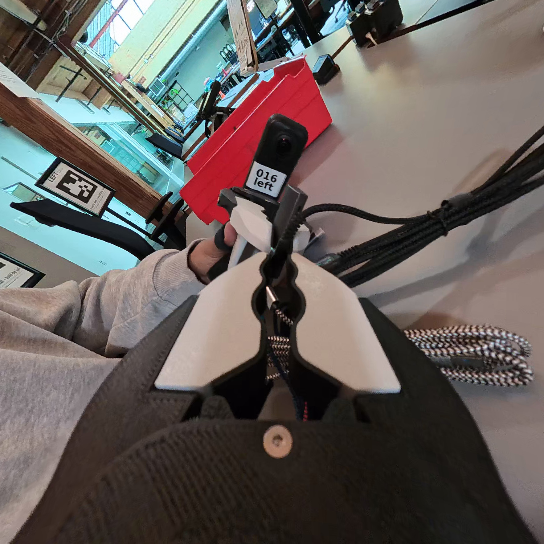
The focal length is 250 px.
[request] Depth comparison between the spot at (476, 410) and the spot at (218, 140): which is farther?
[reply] spot at (218, 140)
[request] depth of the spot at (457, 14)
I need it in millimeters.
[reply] 341
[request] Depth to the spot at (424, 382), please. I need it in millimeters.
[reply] 65
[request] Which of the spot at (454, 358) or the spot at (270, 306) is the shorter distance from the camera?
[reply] spot at (454, 358)
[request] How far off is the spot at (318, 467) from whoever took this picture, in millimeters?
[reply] 47
